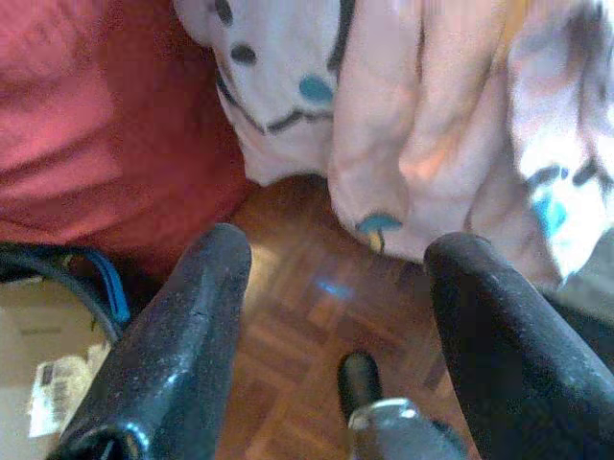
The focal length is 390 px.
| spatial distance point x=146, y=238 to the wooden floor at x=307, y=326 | 30.6cm |
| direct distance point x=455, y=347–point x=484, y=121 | 14.9cm |
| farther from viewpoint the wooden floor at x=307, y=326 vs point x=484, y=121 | the wooden floor at x=307, y=326 |
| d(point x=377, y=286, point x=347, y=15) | 47.7cm |
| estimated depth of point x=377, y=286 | 63.5cm |
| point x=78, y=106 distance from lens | 24.4cm |
